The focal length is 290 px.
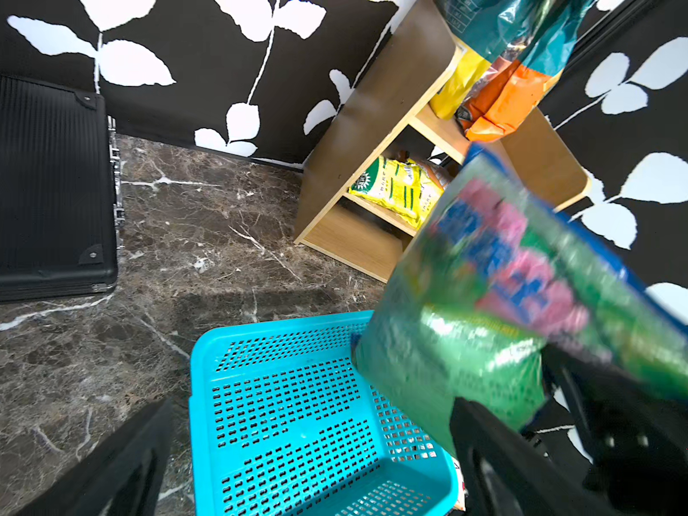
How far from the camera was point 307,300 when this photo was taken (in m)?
0.548

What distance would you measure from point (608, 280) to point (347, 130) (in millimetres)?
469

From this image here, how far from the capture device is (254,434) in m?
0.396

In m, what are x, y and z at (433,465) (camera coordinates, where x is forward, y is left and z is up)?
(0.451, -0.128, -0.287)

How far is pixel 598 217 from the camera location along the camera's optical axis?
0.726 m

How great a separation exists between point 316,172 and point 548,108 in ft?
2.080

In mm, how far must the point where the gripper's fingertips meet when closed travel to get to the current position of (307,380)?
407

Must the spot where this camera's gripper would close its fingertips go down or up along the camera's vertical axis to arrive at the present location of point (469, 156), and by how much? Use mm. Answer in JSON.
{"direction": "up", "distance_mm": 120}

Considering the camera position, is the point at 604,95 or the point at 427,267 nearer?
the point at 427,267

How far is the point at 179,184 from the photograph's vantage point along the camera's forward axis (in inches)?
19.14

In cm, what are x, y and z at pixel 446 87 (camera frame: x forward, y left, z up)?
(41.7, -14.1, 22.5)

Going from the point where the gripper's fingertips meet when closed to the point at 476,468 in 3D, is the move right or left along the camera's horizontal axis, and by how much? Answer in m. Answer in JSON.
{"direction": "right", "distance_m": 0.049}

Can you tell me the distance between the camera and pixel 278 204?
0.614 metres

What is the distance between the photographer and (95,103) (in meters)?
0.387

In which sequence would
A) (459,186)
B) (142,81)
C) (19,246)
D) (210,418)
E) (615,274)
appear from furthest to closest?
(142,81), (210,418), (19,246), (459,186), (615,274)

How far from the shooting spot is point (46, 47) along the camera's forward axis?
1.157 feet

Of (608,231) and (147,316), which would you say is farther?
(608,231)

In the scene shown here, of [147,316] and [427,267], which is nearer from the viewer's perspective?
[427,267]

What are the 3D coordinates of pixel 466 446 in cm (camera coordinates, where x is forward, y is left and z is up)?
(9.8, -3.8, -5.6)

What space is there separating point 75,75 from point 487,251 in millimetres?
597

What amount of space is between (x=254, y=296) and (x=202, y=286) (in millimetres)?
86

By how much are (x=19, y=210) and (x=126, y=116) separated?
0.265m

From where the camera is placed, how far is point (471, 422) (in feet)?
0.303

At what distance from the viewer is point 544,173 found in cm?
54.8

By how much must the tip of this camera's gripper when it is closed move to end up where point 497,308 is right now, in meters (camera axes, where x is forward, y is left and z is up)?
(0.109, -0.111, 0.017)

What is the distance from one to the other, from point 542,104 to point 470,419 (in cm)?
95.0

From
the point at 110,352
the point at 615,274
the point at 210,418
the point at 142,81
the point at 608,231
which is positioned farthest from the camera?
the point at 608,231
